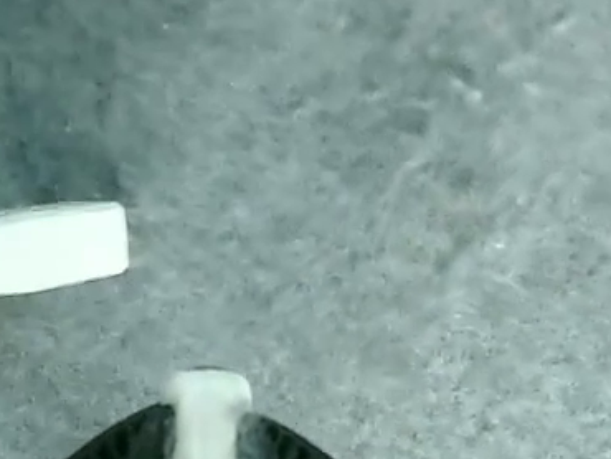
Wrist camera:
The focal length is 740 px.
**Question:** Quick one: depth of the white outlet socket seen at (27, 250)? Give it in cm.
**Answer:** 19.4 centimetres

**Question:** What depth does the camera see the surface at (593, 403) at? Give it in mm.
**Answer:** 245 millimetres

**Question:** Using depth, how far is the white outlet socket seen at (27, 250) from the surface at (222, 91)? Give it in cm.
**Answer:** 7.4 centimetres

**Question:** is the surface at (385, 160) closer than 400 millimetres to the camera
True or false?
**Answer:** True

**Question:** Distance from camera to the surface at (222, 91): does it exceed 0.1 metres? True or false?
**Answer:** True

